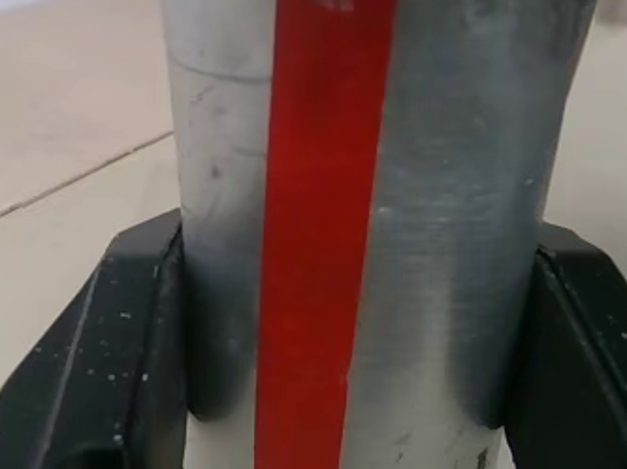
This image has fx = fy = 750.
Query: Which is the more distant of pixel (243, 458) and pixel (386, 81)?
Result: Pixel (243, 458).
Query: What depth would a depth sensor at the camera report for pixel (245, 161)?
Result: 7 cm.
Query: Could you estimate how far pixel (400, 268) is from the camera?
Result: 7 cm.
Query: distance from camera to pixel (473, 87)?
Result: 6 cm.
